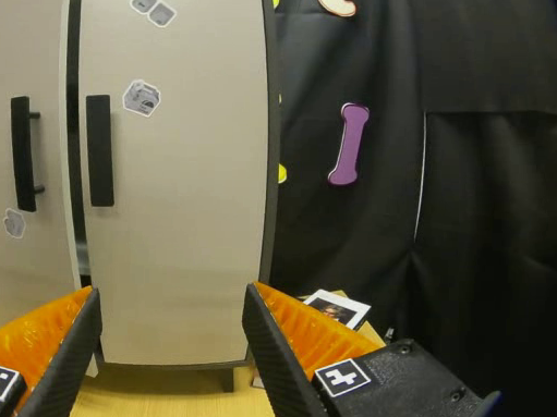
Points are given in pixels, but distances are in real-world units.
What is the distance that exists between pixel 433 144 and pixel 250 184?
98.0cm

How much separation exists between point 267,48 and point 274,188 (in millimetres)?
218

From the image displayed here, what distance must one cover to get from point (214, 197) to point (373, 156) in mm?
828

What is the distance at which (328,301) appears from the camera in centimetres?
77.8

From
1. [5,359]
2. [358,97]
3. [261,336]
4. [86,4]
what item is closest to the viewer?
[5,359]

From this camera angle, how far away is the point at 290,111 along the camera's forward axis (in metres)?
0.981

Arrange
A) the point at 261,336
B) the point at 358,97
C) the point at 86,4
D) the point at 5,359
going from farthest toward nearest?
1. the point at 358,97
2. the point at 86,4
3. the point at 261,336
4. the point at 5,359

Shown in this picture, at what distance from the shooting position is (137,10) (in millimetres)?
334

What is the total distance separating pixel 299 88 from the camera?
0.969 m

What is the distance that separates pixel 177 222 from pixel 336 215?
78.0 cm

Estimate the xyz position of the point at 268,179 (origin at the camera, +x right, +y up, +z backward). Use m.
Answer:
(-0.013, 0.045, -0.449)

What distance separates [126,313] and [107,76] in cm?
39.9

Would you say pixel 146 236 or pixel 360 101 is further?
pixel 360 101

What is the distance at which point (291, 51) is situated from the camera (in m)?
0.930

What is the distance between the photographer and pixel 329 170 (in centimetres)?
107.7

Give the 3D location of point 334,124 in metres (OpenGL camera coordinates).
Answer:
(0.196, 0.297, -1.038)

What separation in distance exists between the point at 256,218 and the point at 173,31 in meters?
0.309

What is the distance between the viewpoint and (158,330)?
47.2 centimetres

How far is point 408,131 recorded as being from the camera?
1.130 m

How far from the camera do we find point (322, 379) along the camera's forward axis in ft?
0.269

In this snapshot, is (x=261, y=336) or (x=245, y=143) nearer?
(x=261, y=336)

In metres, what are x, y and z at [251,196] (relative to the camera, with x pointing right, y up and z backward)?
(-0.037, 0.018, -0.447)
